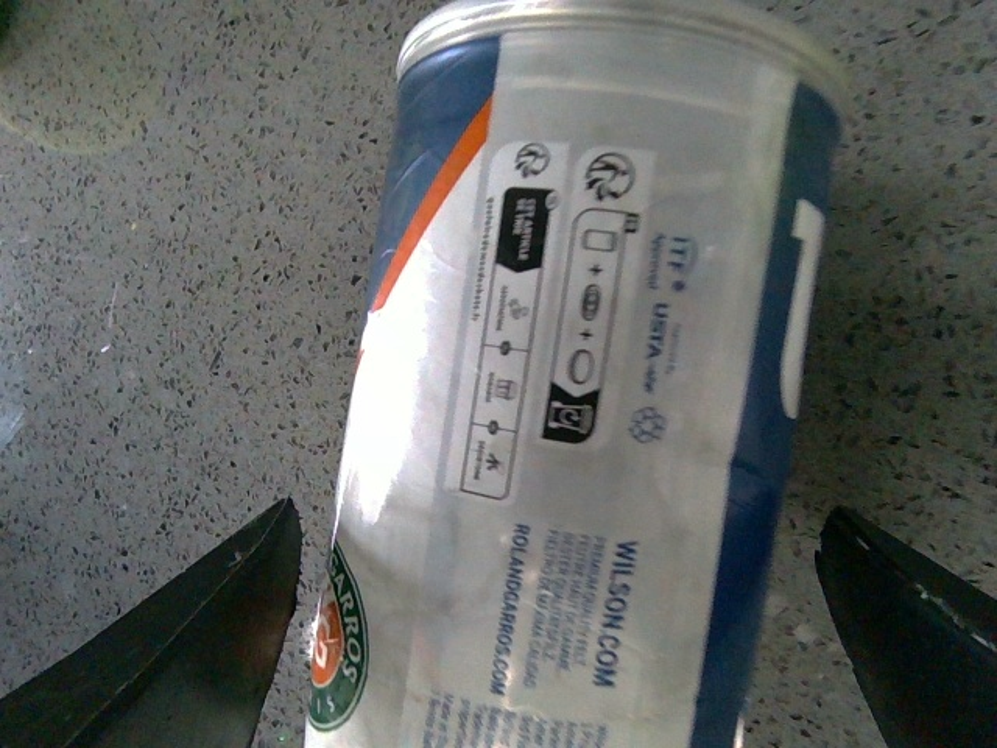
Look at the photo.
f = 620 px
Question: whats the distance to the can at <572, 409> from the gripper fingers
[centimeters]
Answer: 3.5 cm.

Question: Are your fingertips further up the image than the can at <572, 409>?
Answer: No.

